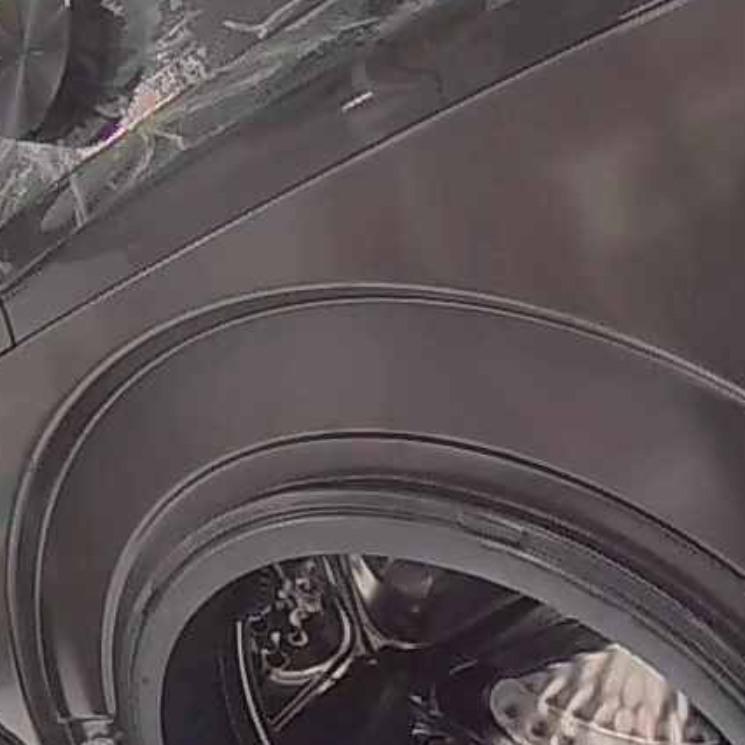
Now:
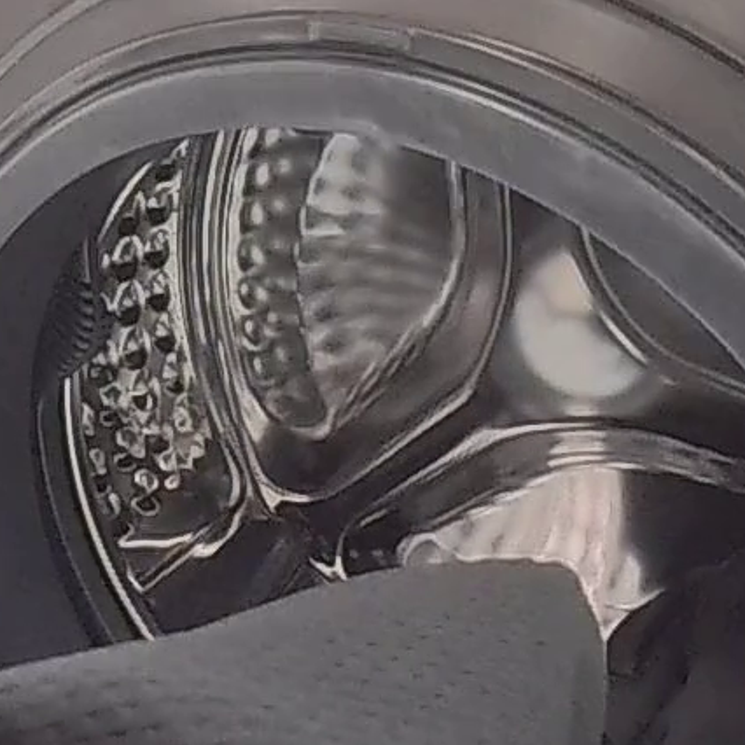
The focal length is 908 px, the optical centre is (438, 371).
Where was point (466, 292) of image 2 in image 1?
hidden
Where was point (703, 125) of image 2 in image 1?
[697, 595]
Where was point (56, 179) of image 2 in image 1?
[260, 560]
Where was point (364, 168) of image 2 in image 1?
hidden
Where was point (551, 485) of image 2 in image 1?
[620, 649]
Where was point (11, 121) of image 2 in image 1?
[226, 508]
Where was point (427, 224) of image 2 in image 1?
hidden
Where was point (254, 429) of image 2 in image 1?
[367, 588]
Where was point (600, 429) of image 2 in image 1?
hidden
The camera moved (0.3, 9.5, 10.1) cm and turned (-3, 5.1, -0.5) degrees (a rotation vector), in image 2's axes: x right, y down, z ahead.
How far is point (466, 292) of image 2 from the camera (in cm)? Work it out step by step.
In image 1: hidden, so can't triangulate
Depth by eye ≈ 49.1 cm
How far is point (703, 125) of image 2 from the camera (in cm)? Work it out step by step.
In image 1: (697, 595)
Lens distortion: too large to triangulate
Depth by eye ≈ 15.5 cm
